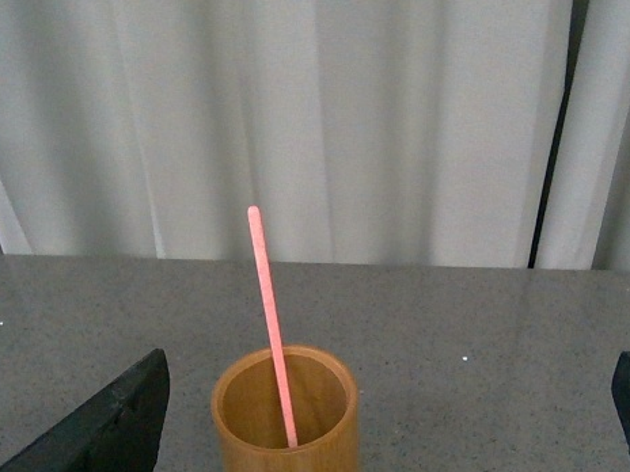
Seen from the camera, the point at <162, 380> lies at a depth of 9.8 centimetres.
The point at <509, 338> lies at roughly 52.6 centimetres from the camera.
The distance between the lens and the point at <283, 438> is 34.6 centimetres.
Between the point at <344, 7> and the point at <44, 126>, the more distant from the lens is the point at <44, 126>.
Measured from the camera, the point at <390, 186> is 62.8 centimetres away.
